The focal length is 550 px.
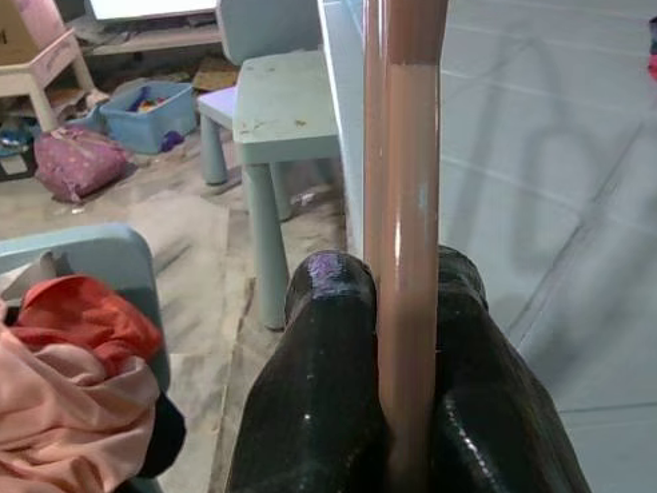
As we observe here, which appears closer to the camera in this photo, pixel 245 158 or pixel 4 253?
pixel 4 253

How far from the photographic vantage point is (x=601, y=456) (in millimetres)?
133

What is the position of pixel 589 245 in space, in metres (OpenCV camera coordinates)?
(0.098, 0.000, 0.200)

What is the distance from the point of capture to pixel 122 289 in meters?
0.46

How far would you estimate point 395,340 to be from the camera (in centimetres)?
6.1

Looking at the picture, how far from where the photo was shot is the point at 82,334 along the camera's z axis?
1.230 feet

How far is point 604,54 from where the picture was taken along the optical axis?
36.5 centimetres

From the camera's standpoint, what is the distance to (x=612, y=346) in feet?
0.53

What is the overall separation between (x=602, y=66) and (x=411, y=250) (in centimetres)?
35.0

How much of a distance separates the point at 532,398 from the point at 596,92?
0.30 meters

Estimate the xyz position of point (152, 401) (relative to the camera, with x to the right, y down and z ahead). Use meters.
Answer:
(-0.118, 0.105, 0.370)

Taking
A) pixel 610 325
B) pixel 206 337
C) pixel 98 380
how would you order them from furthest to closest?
1. pixel 206 337
2. pixel 98 380
3. pixel 610 325

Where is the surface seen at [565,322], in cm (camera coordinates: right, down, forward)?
(7.5, 2.4, 17.0)

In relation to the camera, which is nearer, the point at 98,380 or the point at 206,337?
the point at 98,380

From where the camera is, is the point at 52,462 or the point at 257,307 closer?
the point at 52,462

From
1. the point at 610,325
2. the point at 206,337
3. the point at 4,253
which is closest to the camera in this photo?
the point at 610,325

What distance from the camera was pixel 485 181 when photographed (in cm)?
24.3

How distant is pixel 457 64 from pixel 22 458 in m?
0.35

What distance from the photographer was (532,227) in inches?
8.34

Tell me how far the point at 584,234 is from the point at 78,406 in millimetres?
272

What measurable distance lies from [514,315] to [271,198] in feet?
2.99

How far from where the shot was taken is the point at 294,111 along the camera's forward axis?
3.507 ft
